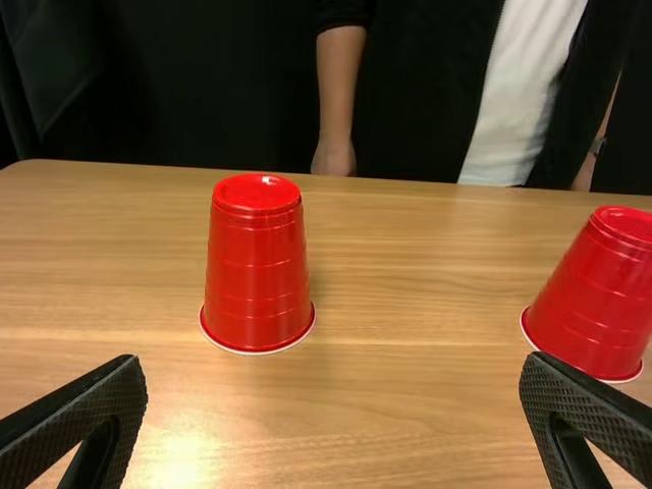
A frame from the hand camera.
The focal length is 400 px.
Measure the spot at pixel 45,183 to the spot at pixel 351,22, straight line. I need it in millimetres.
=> 475
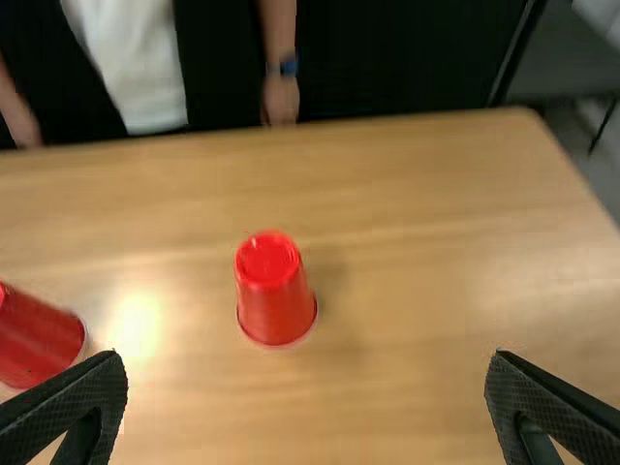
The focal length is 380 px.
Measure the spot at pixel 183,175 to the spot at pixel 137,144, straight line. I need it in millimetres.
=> 116
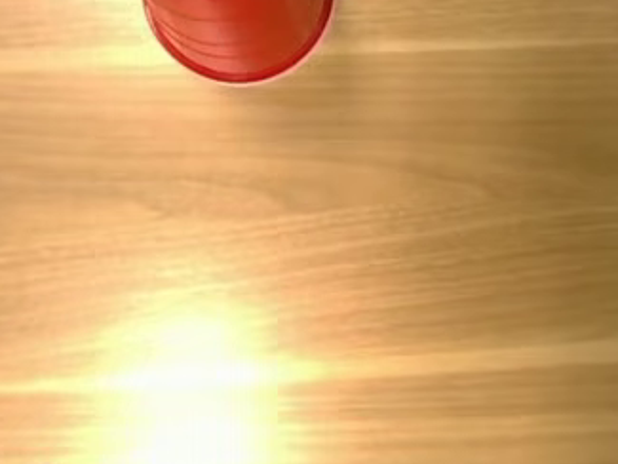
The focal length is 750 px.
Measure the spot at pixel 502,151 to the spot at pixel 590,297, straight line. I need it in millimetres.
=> 90
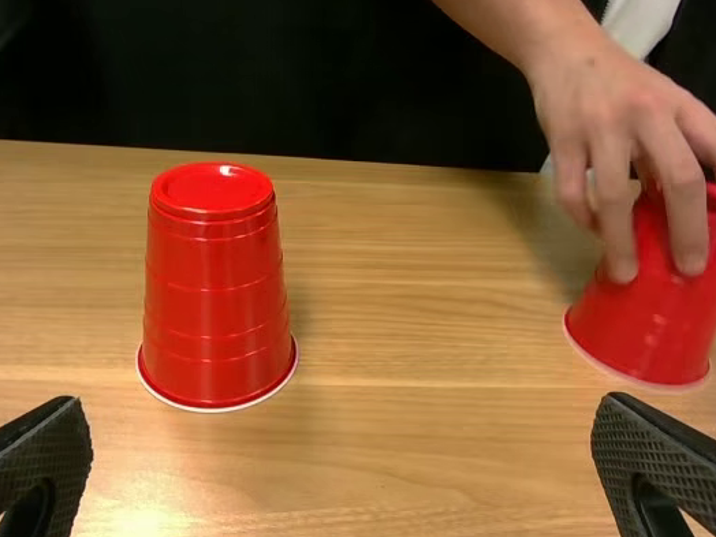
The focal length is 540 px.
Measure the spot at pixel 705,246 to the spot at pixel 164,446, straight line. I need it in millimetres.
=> 306
